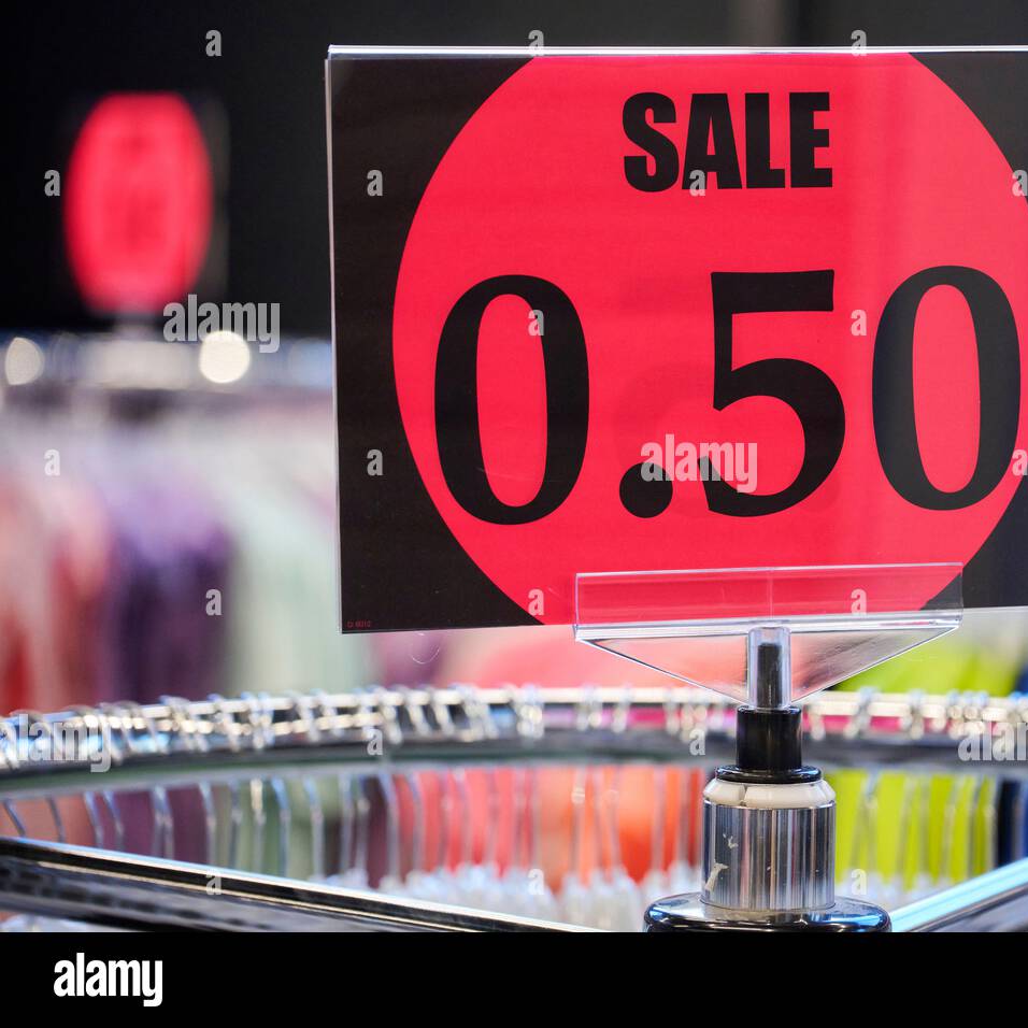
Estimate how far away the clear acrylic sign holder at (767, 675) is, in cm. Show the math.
Opposite edges: (575, 620), (960, 620)
Actual span ≈ 14.1 cm
Span in the image = 960 − 575 = 385 px
Focal length ≈ 4590 px
Distance from the camera = focal length × actual span / span in the image = 4590 × 14.1 / 385 = 168.1 cm
